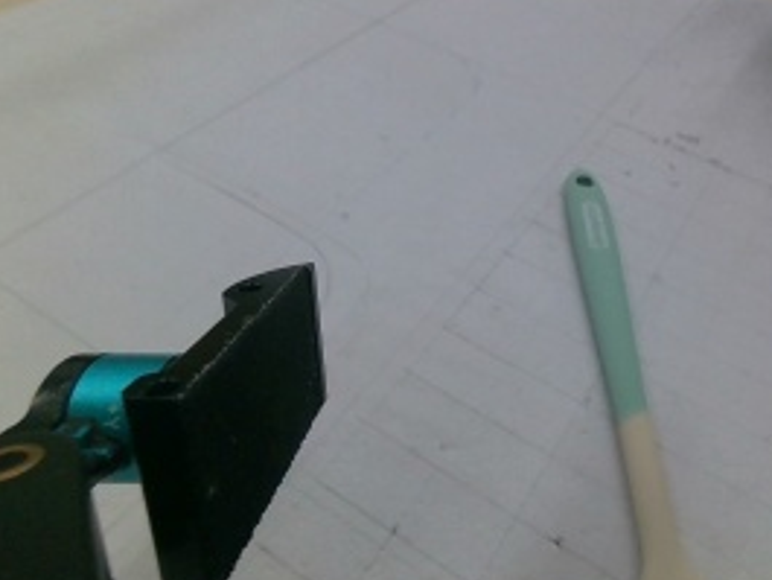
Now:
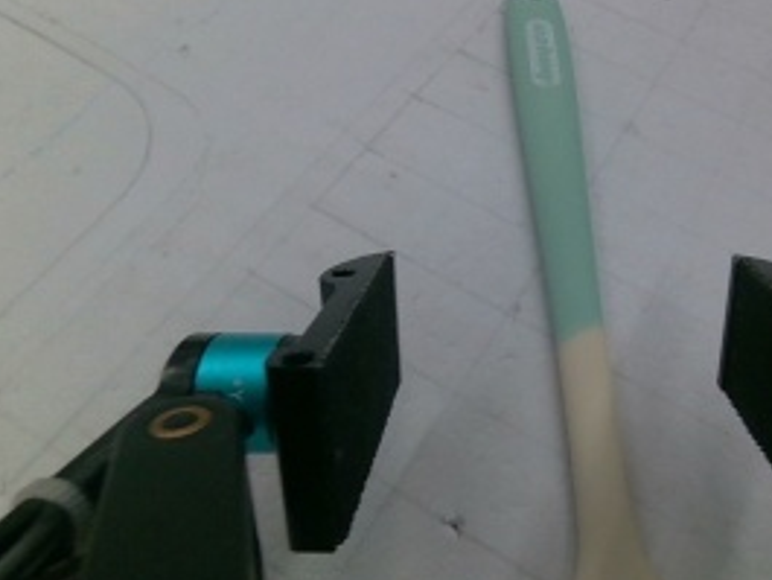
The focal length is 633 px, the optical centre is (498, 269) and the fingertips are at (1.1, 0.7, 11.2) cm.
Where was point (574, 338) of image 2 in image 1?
[629, 419]
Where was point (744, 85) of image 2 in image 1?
[734, 249]
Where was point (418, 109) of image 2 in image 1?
[509, 262]
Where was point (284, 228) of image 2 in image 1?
[426, 342]
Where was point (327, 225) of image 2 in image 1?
[455, 341]
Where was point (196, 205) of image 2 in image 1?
[365, 325]
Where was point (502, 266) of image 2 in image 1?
[576, 371]
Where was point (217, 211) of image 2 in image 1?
[379, 329]
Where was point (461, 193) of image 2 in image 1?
[544, 321]
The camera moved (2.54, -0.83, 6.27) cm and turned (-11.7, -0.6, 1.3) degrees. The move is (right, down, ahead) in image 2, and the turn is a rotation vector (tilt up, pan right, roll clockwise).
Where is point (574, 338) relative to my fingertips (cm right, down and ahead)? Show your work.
In image 1: (629, 419)
Lens distortion: small
With the camera's turn undone = (629, 419) rotated by (11.7, 0.6, -1.3) degrees = (634, 284)
Disparity in x = 634 - 574 = 60 px
Pixels from centre = 634 - 498 = 136 px
Depth = (focal length × move right - pixels from centre × move ahead) / disparity = (633 × 2.54 - 136 × 6.27) / 60 = (1607.82 - 852.72) / 60 = 755.1 / 60 = 12.6 cm
Right of the camera = (x - centre x) × depth / focal length = (574 - 498) × 12.6 / 633 = 1.5 cm
Down from the camera = (y - centre y) × depth / focal length = (338 - 269) × 12.6 / 633 = 1.4 cm
From the fingertips = (right, down, depth) - fingertips = (1.5, 1.4, 12.6) - (1.1, 0.7, 11.2) = (0.4, 0.7, 1.4) cm
Is that point where the fingertips would close? maybe
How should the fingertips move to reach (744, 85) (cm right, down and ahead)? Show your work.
In image 1: (734, 249)
Lens distortion: small
With the camera's turn undone = (734, 249) rotated by (11.7, 0.6, -1.3) degrees = (747, 111)
Disparity in y = 111 - 85 = 26 px
Pixels from centre = 111 - 269 = -158 px
Depth = (focal length × move down - pixels from centre × move ahead) / disparity = (633 × (-0.83) - (-158) × 6.27) / 26 = (-525.39 - (-990.66)) / 26 = 465.27 / 26 = 17.9 cm
Right of the camera = (x - centre x) × depth / focal length = (744 - 498) × 17.9 / 633 = 7.0 cm
Down from the camera = (y - centre y) × depth / focal length = (85 - 269) × 17.9 / 633 = -5.2 cm
From the fingertips = (right, down, depth) - fingertips = (7.0, -5.2, 17.9) - (1.1, 0.7, 11.2) = (5.9, -5.9, 6.7) cm
Is that point where the fingertips would close? no
